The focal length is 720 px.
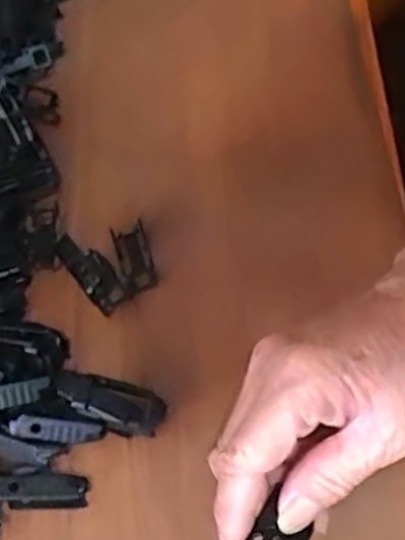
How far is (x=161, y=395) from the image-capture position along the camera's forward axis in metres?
0.368

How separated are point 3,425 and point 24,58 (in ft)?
0.827

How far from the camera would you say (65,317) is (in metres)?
0.401

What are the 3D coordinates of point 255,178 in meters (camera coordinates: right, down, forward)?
(0.033, -0.058, 0.505)

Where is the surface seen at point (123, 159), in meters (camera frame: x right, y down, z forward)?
(-0.051, -0.068, 0.474)

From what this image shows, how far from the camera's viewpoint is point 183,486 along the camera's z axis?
348 millimetres

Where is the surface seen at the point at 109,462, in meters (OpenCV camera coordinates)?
(-0.047, 0.097, 0.352)

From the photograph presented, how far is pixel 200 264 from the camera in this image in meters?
0.427

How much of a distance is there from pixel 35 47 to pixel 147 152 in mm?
100

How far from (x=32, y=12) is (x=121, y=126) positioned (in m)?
0.119

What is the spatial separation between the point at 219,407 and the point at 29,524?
0.113m

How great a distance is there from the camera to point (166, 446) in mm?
358

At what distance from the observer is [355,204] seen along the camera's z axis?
0.504 meters

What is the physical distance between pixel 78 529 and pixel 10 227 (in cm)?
17.2

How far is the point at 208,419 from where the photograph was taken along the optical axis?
0.365 meters

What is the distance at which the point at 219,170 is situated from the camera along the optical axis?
1.649 feet

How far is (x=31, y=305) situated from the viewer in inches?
16.16
